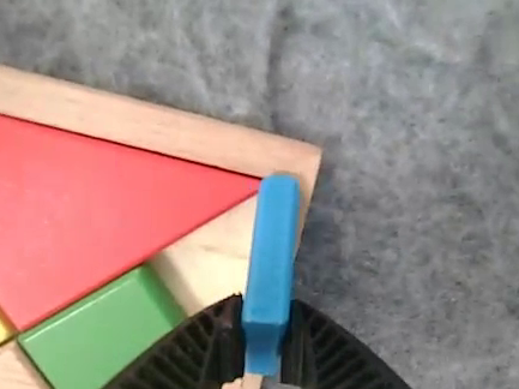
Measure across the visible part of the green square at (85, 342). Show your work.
Real size ≈ 3.8 cm
Opposite edges: (43, 376), (161, 283)
Size in pixels = √((161 − 43)² + (376 − 283)²) = 150 px
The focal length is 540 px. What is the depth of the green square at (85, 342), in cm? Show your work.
Depth = focal length × real size ÷ size in pixels = 540 × 3.8 ÷ 150 = 13.7 cm
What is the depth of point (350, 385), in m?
0.099
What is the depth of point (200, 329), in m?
0.112
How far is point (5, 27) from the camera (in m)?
0.128
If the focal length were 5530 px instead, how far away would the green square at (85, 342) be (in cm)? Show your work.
Depth = focal length × real size ÷ size in pixels = 5530 × 3.8 ÷ 150 = 140.1 cm
